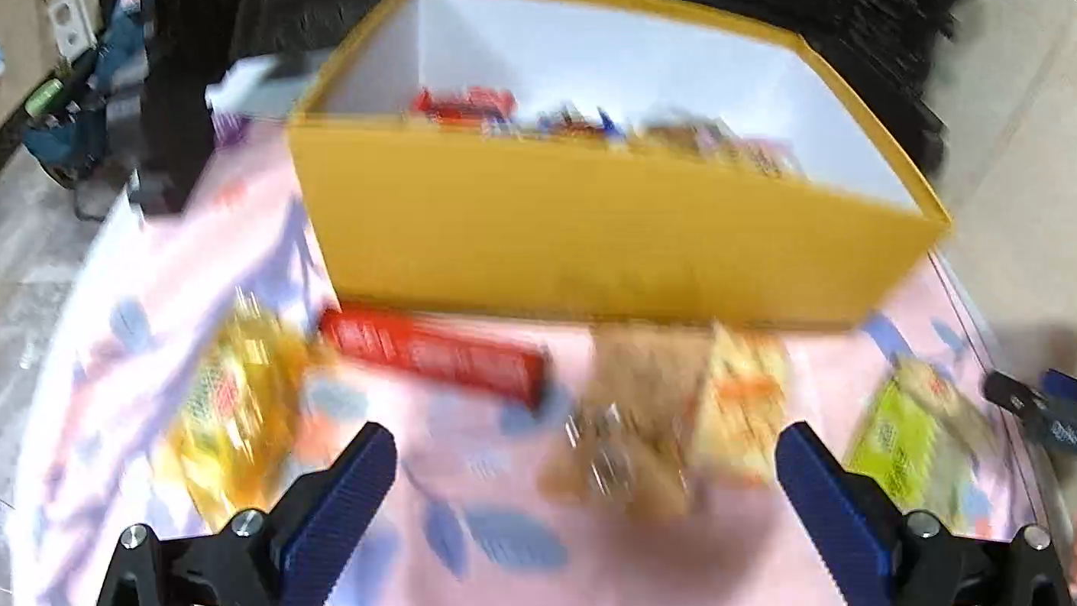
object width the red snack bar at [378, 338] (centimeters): 2.5
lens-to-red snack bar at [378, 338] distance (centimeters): 21.2
